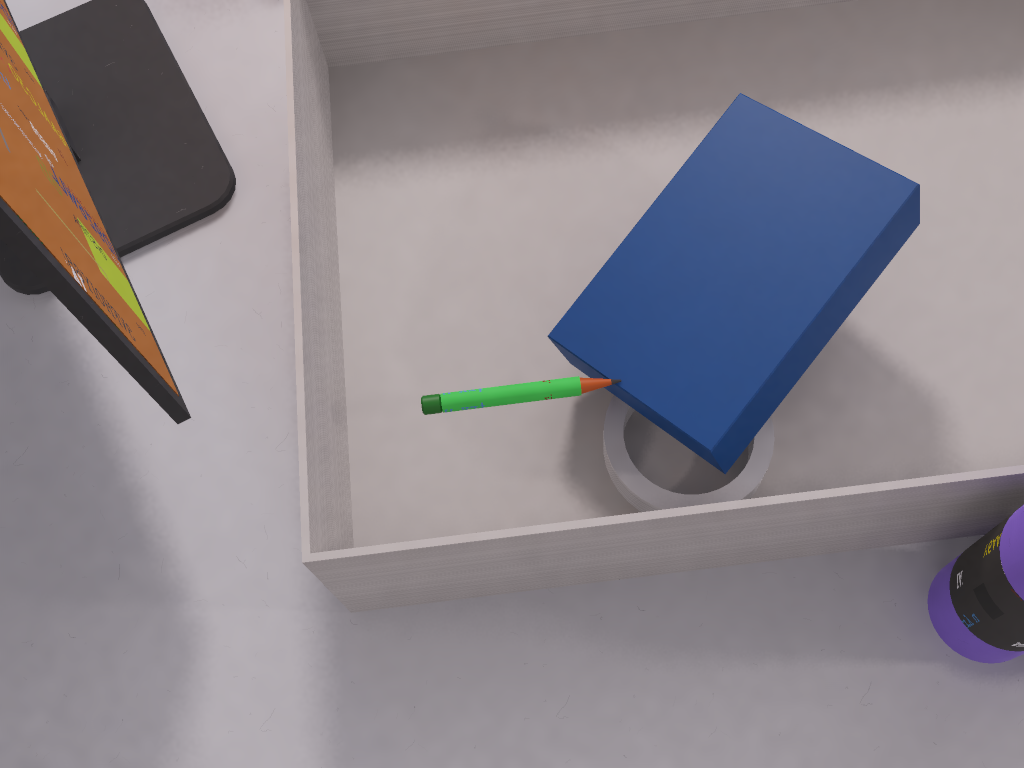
Operator: How far away from the viewer does the point at (221, 182) sit? Give it in centimeters. Format: JSON
Robot: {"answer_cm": 74.1}
Operator: What is the distance between the camera and the pen seen at (511, 394)? Give it in centimeters. Format: JSON
Robot: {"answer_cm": 58.7}
Operator: I'd like the distance from the camera to the box seen at (738, 277). Give it in centimeters. Format: JSON
Robot: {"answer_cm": 58.9}
Operator: Is the point at (414, 686) farther from the camera than the point at (360, 45), or is it the other way around? Format: JSON
Robot: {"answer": "point at (360, 45)"}
Operator: In terms of distance from the camera, does the point at (871, 373) exceed the point at (53, 209)? Format: JSON
Robot: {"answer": true}
Operator: what depth is the point at (638, 115) at
Give it in centimeters. Format: JSON
Robot: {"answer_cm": 75.0}
Operator: What's the distance from my viewpoint to the point at (330, 29)? Give it in centimeters. Format: JSON
Robot: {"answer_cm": 74.7}
Operator: How far is the pen seen at (511, 394) located from the box seen at (738, 277)? Give it in centimeters. Format: JSON
Robot: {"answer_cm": 13.9}
